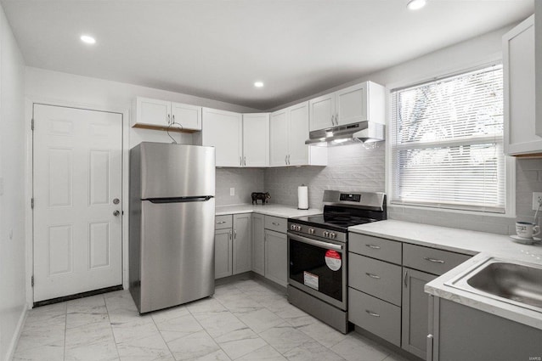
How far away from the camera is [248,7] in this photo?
6.18 ft

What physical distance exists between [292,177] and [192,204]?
5.39 ft

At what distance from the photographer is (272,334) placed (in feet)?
7.87

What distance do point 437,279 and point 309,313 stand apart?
1.81 m

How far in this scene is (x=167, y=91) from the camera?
3.68 metres

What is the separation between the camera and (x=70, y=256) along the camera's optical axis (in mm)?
3074

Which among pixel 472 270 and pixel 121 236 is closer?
pixel 472 270

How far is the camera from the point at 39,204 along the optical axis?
2910mm

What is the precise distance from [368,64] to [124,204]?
10.5 ft

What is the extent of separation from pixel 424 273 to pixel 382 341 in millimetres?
742

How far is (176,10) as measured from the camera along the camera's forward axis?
75.7 inches

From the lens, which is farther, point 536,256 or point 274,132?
point 274,132

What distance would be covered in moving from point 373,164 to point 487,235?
1.21 metres

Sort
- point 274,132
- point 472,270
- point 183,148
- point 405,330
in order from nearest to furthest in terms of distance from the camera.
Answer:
point 472,270 < point 405,330 < point 183,148 < point 274,132

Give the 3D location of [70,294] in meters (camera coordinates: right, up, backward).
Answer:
(-2.21, -1.26, -3.07)

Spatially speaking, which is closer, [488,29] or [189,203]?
[488,29]

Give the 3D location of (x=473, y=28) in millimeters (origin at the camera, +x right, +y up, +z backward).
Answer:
(1564, 1173, -2139)

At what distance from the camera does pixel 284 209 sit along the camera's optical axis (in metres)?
3.74

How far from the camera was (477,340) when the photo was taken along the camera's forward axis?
1.03 metres

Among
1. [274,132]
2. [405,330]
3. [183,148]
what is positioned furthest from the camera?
[274,132]

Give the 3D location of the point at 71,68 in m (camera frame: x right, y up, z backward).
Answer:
(-2.10, 1.18, -2.92)

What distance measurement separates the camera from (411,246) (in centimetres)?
197

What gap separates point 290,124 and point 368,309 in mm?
2312
